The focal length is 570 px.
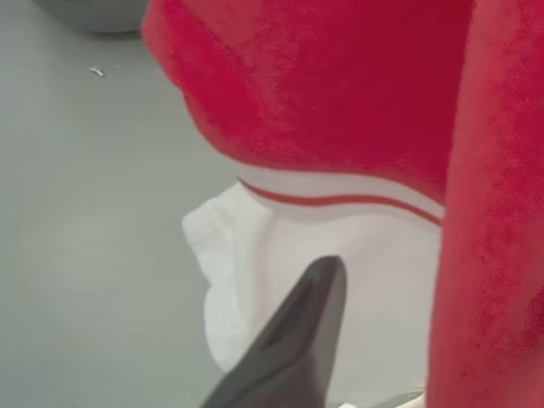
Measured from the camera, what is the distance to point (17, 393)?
0.511 meters

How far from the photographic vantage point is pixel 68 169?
680 mm

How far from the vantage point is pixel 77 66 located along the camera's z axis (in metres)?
0.819

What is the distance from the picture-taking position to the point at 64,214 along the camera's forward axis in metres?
0.634

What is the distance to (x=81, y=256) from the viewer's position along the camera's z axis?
23.54 inches

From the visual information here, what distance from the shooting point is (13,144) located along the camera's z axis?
2.339 feet
